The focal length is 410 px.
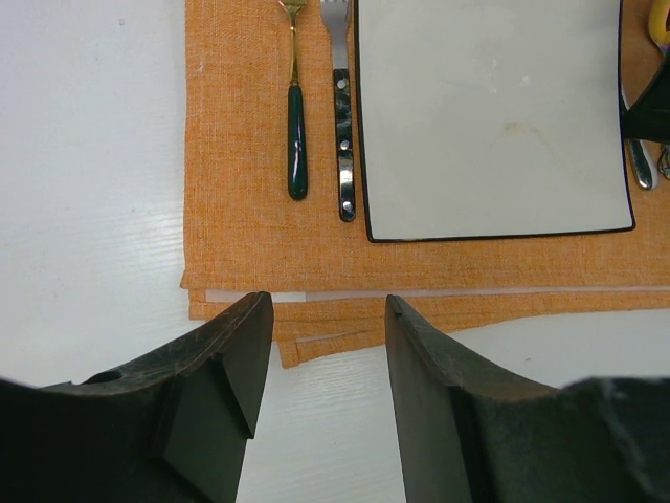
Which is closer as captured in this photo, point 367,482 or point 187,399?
point 187,399

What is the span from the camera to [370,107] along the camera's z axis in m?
0.32

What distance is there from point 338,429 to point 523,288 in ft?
0.61

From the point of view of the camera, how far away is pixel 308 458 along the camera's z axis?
32.3 cm

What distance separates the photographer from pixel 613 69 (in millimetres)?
332

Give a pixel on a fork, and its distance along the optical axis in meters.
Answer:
(344,147), 0.313 meters

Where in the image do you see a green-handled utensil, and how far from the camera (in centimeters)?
(298,141), 30.6 centimeters

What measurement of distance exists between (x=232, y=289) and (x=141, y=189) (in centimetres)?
10.3

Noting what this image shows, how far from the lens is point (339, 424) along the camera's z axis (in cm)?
32.6

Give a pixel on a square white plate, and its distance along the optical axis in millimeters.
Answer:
(492, 116), 325 millimeters

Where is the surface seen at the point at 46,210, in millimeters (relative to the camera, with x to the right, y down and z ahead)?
(-218, -34, 302)

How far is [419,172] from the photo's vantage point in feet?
1.04

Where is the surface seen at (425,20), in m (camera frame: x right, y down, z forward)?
(0.067, -0.184, 0.318)

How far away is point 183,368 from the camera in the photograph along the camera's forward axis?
0.259ft

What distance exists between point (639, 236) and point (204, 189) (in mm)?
355

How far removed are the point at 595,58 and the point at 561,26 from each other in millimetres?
38

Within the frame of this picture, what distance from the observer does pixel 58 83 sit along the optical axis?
302 mm

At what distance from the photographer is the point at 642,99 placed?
31.3 cm

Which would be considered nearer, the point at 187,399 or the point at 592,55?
the point at 187,399
